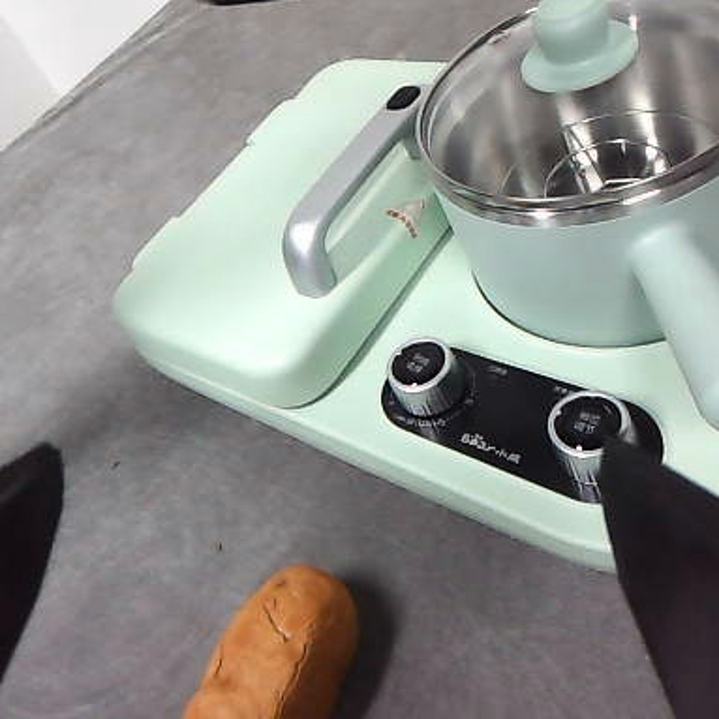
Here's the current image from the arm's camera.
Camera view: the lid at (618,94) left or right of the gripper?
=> Right.
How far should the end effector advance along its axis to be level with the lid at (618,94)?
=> Around 27.6 centimeters.
